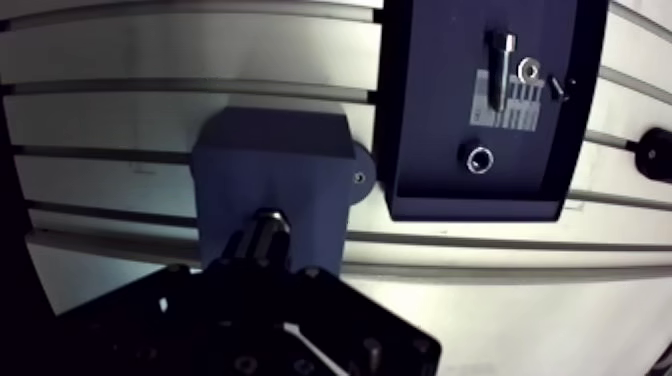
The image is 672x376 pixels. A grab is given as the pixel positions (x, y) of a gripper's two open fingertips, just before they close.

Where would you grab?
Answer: [[437, 153], [508, 159]]

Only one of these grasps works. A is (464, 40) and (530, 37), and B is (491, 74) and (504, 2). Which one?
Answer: A

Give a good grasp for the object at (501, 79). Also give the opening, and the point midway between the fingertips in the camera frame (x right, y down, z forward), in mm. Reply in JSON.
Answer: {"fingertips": [[461, 59], [531, 63]], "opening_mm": 48, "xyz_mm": [99, -82, 204]}

